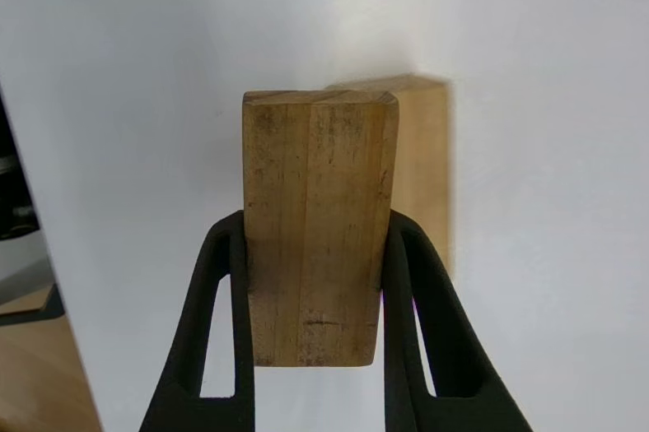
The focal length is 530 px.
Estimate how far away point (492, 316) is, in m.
0.232
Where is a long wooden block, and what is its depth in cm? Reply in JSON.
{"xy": [295, 309], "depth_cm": 12.8}
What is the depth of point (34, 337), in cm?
102.9
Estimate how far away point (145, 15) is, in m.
0.176
